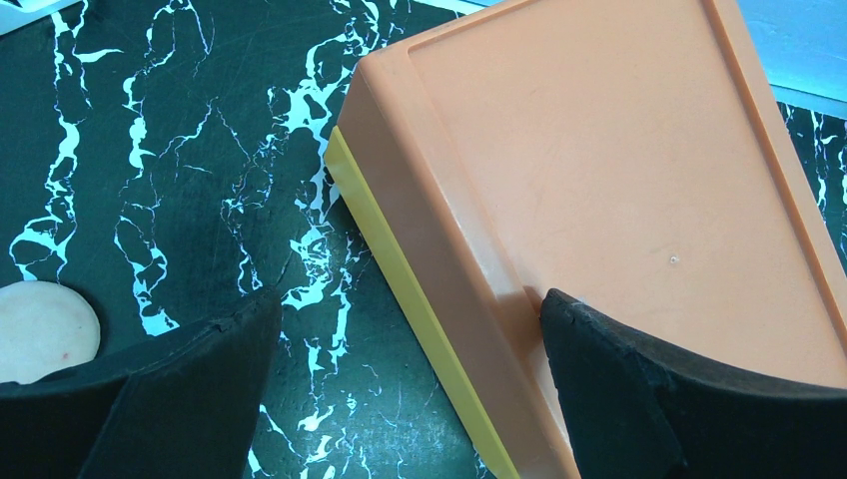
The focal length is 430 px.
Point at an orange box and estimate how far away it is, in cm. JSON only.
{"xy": [559, 152], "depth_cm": 15.6}
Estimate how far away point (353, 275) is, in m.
0.277
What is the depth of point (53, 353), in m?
0.217
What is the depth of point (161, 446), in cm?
7.9
